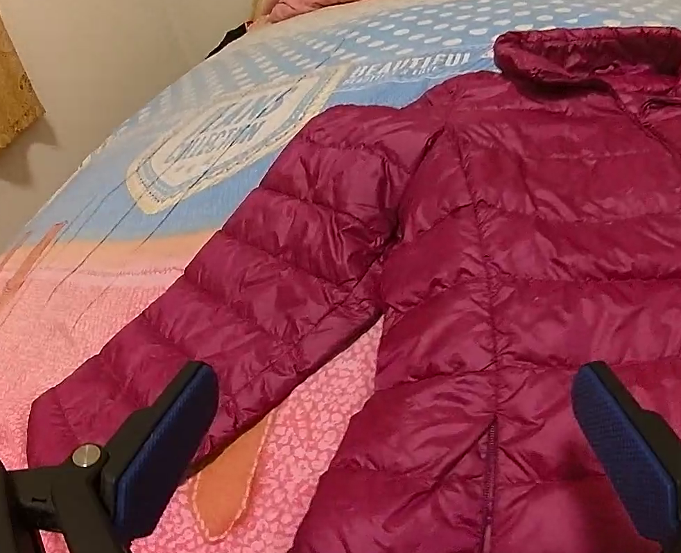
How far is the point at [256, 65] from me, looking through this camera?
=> Estimated at 802 mm.
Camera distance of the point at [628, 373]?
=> That's 140 mm.
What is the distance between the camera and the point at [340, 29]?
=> Somewhere near 810 mm.
